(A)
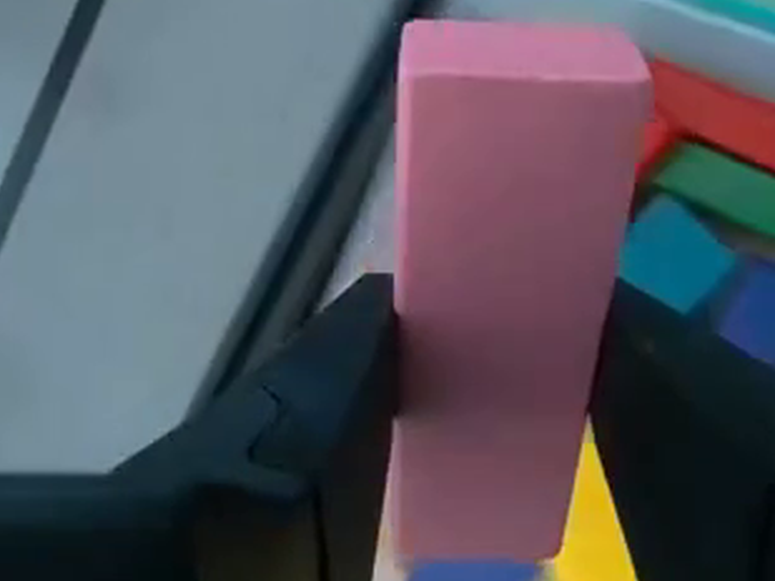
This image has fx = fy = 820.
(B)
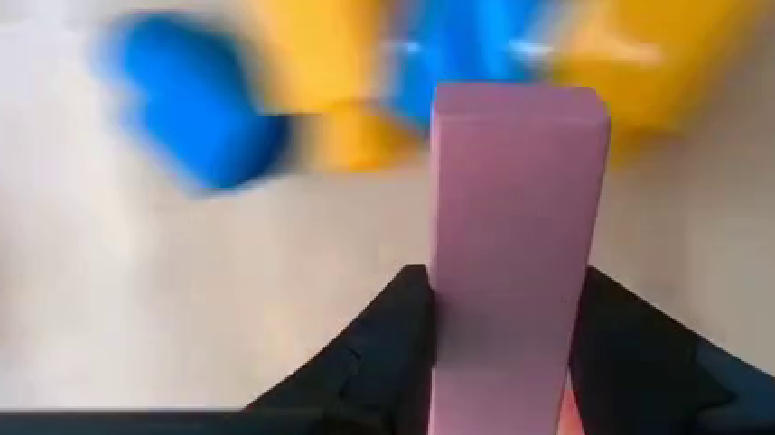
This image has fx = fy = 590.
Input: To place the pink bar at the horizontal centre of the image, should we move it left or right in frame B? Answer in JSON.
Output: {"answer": "left"}
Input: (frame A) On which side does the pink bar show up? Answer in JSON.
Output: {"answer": "right"}
